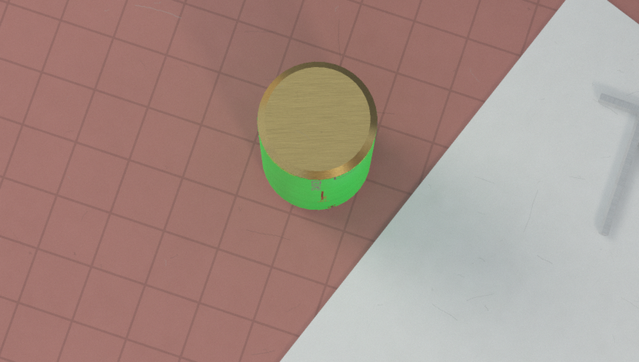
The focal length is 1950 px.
Between the surface at <127, 272> and the can near <316, 134>, how far is it? (Unit: cm) Roughly is fine.
=> About 18 centimeters
What's the z-distance of the can near <316, 134> from the camera? (Unit: cm) Roughly is fine.
=> About 106 centimeters
What distance separates the surface at <601, 98> from the camera? (Unit: cm) Roughly is fine.
=> About 119 centimeters
What's the distance to the surface at <636, 144> from the camera position? (Unit: cm) Roughly is fine.
=> About 118 centimeters
What distance separates the surface at <358, 111> from the camera? (Unit: cm) Roughly is fine.
=> About 107 centimeters
